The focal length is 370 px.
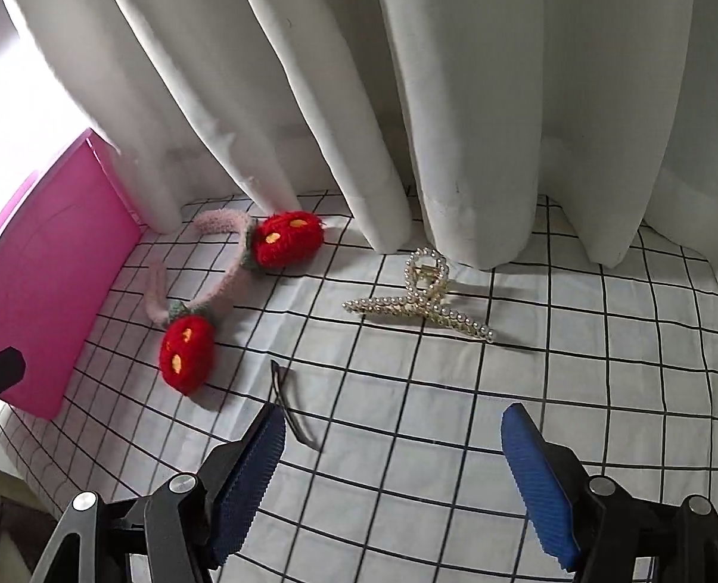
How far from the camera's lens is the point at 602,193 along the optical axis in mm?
221

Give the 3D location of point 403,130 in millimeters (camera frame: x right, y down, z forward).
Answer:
(37, -145, 305)

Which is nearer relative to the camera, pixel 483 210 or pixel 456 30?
pixel 456 30

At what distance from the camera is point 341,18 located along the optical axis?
21.8 centimetres

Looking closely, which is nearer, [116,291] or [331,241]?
[331,241]

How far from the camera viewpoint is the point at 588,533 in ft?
0.172

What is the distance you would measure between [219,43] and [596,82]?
0.293 meters

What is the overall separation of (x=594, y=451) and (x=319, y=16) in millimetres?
316

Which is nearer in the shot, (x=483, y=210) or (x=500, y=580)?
(x=500, y=580)

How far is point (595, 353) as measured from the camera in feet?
0.720

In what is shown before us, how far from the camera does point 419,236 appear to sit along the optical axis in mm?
325

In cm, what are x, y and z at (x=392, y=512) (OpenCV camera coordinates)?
(1.8, 13.6, 19.6)

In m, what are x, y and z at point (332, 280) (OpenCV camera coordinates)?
(-0.023, -0.010, 0.318)

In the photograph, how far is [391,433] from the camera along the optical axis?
22.8cm

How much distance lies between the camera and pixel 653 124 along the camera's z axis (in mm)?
153

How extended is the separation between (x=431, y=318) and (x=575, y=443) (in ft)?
0.452

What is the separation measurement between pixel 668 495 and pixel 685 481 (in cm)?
1.7

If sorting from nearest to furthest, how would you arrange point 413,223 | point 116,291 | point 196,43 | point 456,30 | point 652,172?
point 456,30, point 652,172, point 196,43, point 413,223, point 116,291

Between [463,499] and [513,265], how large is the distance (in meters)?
0.186

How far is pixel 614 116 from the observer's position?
6.85 inches

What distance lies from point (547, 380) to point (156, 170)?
1.549 feet

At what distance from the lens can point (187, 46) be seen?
220 millimetres

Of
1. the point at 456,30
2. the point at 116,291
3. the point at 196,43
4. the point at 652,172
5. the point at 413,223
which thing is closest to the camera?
the point at 456,30
